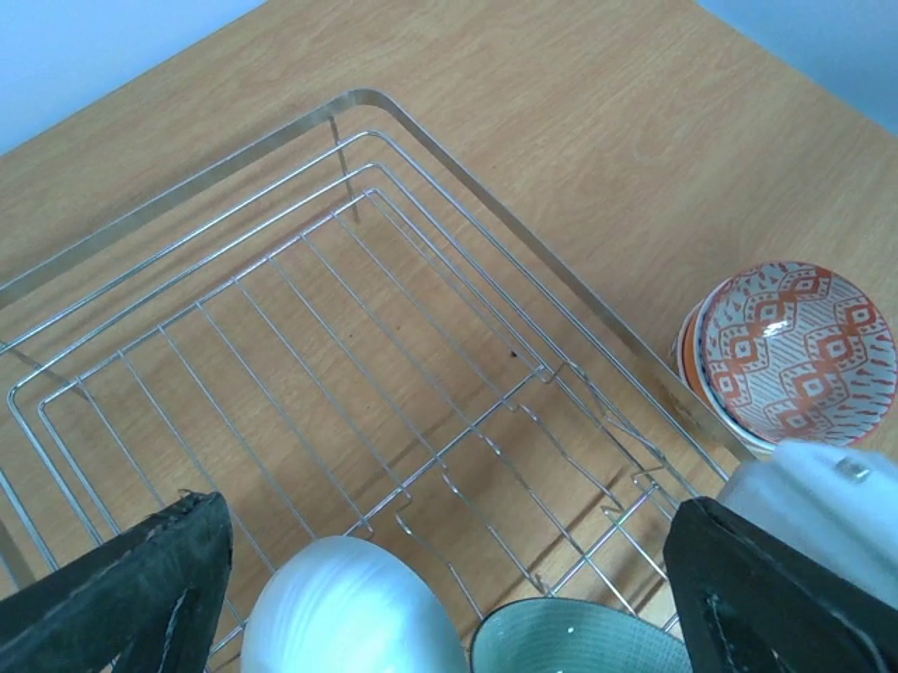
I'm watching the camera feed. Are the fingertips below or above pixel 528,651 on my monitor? above
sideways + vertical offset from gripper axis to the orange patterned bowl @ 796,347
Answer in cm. right by 23.6 cm; down by 10.0 cm
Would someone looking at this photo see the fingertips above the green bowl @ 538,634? yes
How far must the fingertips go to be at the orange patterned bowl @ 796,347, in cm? ~36.8 cm
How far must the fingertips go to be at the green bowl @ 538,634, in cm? ~17.6 cm
